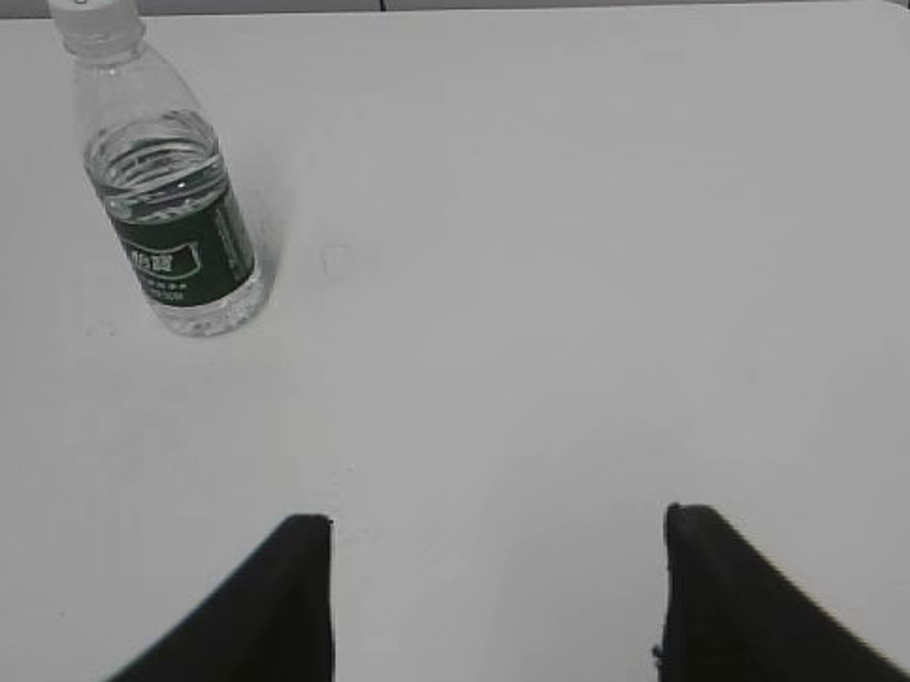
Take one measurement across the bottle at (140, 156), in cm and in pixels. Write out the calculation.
Actual size ≈ 5.2 cm
Edge pixels: (92, 180), (210, 124)
Apparent size = √((210 - 92)² + (180 - 124)²) = 131 px
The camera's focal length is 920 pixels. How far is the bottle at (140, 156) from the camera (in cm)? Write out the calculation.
Depth = focal length · actual size / apparent size = 920 · 5.2 / 131 = 36.5 cm
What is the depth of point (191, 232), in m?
0.40
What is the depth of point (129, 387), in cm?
45.3
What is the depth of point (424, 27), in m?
0.67
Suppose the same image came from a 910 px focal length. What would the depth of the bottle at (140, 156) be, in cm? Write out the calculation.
Depth = focal length · actual size / apparent size = 910 · 5.2 / 131 = 36.1 cm
